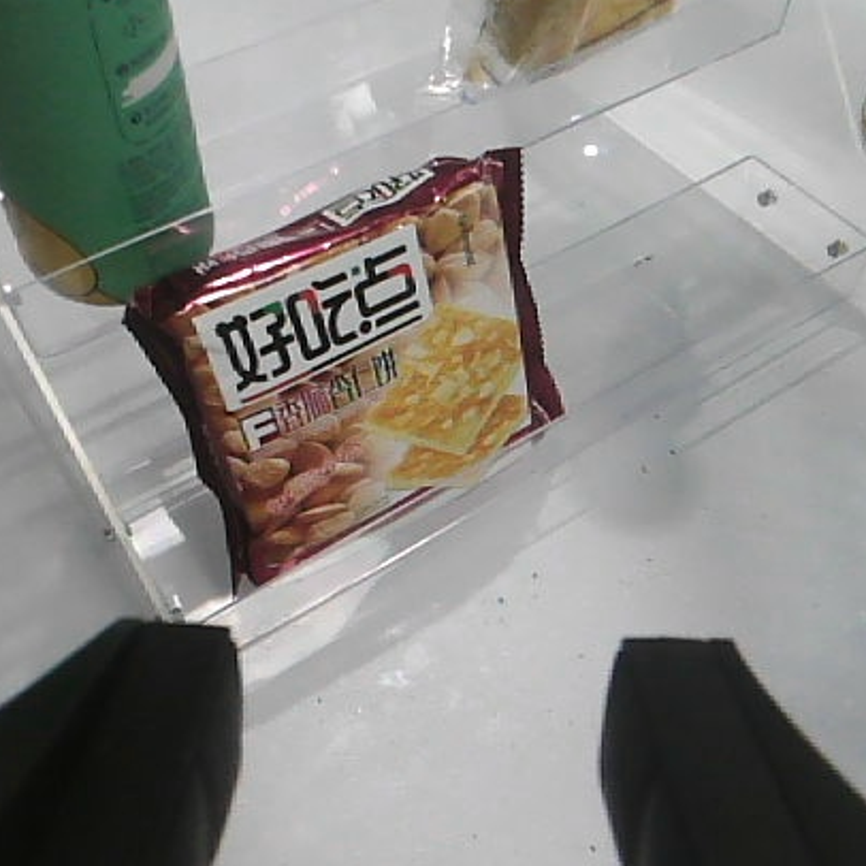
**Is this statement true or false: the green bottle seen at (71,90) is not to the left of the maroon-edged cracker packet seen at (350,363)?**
false

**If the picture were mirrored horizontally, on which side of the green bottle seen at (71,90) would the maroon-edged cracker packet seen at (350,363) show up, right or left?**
left

